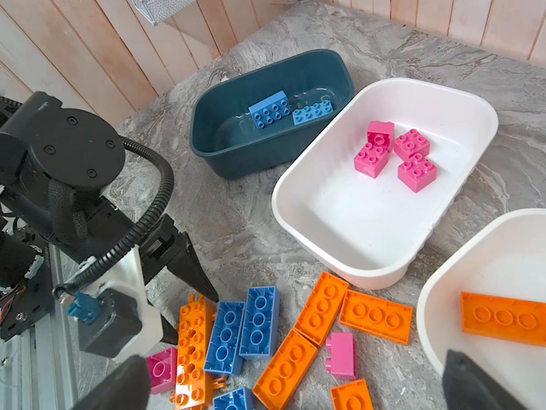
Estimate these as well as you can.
Edge to edge, how wide is the orange brick at pixel 279,380? Use mm. No need to be exact. Reply in plain English. Approximately 33 mm.
What is the distance between the white rounded plastic tub at pixel 363,223 and the dark teal container at pixel 240,150, measured point to point? Use mm. No need to be exact. Reply in plain English. The distance is about 182 mm.
How far is the orange brick at pixel 279,380 from the orange lego at pixel 507,319? Use mm. No need to be exact. Reply in plain English. It comes to 206 mm.
